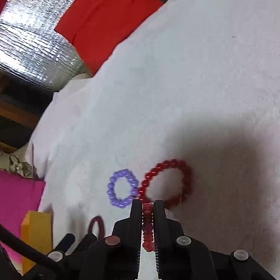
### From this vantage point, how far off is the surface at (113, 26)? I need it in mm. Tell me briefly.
The surface at (113, 26) has a depth from the camera of 596 mm.

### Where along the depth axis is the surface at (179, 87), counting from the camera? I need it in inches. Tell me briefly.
The surface at (179, 87) has a depth from the camera of 9 in.

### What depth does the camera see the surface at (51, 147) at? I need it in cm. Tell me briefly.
The distance between the lens and the surface at (51, 147) is 65 cm.

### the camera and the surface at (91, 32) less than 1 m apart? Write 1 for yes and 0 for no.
1

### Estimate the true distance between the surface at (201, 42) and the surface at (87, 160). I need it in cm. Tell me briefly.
The Euclidean distance from the surface at (201, 42) to the surface at (87, 160) measures 29 cm.

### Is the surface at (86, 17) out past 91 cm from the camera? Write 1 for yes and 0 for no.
0

